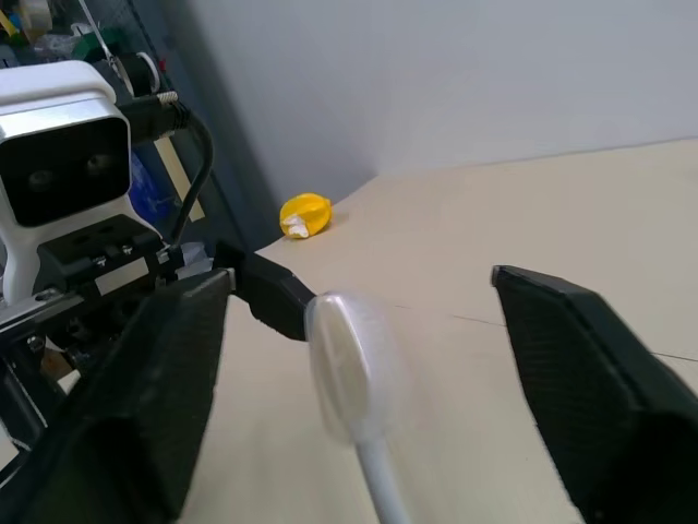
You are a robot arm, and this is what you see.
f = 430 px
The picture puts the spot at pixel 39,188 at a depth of one hundred thirty-six millimetres.
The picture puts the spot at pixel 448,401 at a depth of two hundred ninety-three millimetres.
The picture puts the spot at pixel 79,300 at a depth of one hundred forty-four millimetres.
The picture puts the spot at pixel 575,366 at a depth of sixty-seven millimetres.
